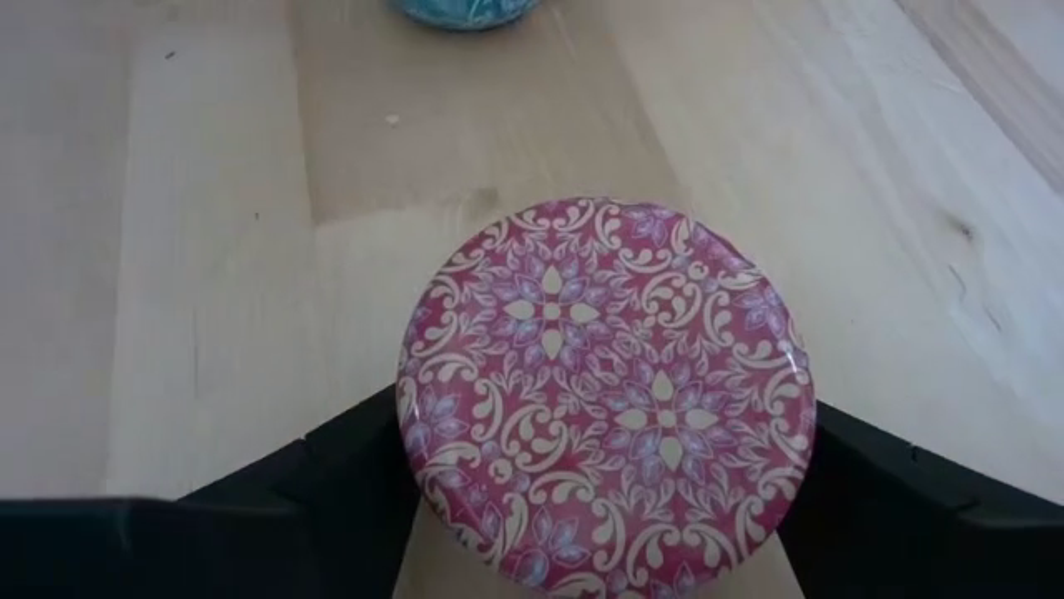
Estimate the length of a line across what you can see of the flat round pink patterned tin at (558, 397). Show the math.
Real size ≈ 6.1 cm
Endpoints: (396, 397), (815, 397)
Apparent size = 815 − 396 = 419 px
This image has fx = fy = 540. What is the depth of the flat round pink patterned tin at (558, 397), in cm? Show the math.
Distance from the camera = focal length × real size ÷ apparent size = 540 × 6.1 ÷ 419 = 7.9 cm
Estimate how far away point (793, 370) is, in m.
0.078
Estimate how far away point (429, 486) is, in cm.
7.4
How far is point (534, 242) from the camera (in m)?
0.086
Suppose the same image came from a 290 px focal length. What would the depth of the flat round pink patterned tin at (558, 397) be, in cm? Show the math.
Distance from the camera = focal length × real size ÷ apparent size = 290 × 6.1 ÷ 419 = 4.2 cm
